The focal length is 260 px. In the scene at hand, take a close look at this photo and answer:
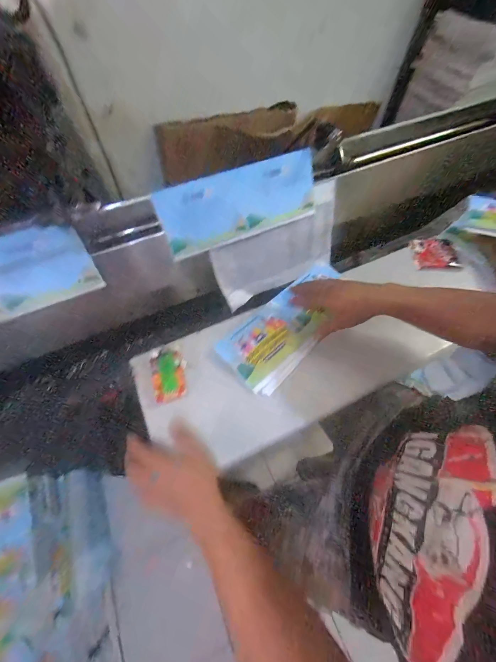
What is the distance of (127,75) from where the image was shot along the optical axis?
0.73m

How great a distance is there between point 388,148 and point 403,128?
40mm

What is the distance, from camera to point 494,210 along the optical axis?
566 mm

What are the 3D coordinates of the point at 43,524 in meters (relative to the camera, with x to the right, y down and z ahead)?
(-0.555, 0.523, 0.706)

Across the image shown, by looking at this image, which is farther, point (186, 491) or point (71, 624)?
point (71, 624)

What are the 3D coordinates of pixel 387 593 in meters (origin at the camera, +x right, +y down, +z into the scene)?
(0.153, 0.288, 0.286)

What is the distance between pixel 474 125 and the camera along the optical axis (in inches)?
24.06

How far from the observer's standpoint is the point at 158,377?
46.2 centimetres

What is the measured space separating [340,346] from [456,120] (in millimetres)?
575

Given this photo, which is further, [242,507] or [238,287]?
[238,287]

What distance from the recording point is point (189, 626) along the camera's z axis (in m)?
0.93

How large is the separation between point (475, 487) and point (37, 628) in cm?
98.5

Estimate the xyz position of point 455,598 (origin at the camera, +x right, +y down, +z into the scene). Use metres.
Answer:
(0.157, 0.202, 0.197)

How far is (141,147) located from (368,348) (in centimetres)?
95.8

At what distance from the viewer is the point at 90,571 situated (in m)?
0.79

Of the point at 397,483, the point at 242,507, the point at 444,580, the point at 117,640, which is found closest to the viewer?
the point at 444,580

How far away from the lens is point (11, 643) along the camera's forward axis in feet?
1.89

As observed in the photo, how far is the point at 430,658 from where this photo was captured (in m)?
0.20

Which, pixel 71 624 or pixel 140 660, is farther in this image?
pixel 140 660

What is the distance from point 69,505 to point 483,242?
131.2cm

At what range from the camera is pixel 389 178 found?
0.62m

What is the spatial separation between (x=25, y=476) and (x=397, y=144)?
126.3 centimetres

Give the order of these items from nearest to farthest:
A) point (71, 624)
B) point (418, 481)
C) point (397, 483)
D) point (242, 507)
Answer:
point (418, 481) < point (397, 483) < point (242, 507) < point (71, 624)
